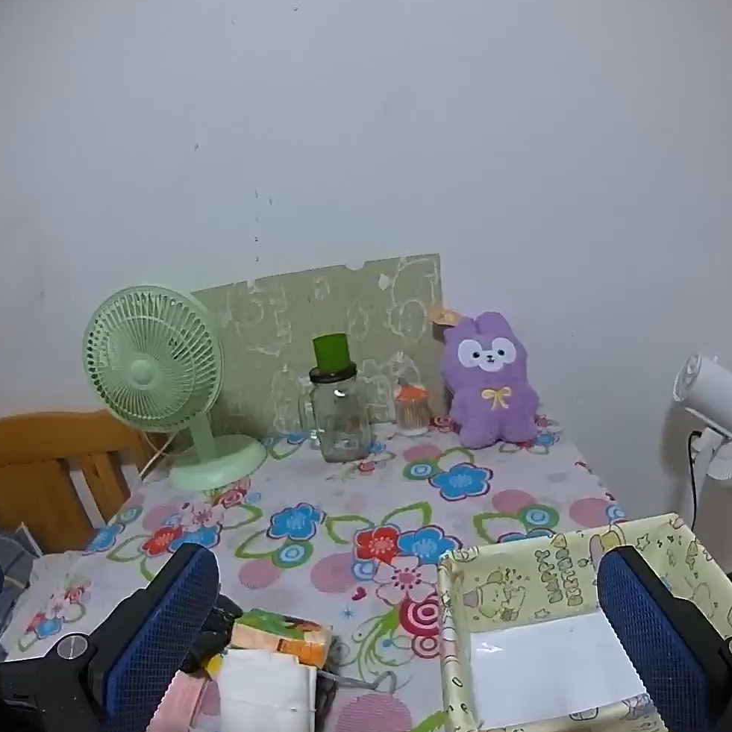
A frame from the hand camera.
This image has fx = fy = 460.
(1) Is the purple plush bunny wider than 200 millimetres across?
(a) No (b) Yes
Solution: a
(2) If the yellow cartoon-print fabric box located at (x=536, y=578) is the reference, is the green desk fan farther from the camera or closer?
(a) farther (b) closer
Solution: a
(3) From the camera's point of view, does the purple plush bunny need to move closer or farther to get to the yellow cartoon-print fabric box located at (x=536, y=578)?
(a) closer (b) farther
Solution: a
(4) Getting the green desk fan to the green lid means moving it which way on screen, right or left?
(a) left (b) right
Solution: b
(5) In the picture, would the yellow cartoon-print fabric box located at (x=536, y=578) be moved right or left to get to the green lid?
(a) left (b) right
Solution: a
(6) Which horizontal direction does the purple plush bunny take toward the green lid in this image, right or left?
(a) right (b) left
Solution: b
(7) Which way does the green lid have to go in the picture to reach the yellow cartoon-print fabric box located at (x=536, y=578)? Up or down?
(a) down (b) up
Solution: a
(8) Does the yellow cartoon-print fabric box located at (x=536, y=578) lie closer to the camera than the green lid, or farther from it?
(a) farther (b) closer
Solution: b
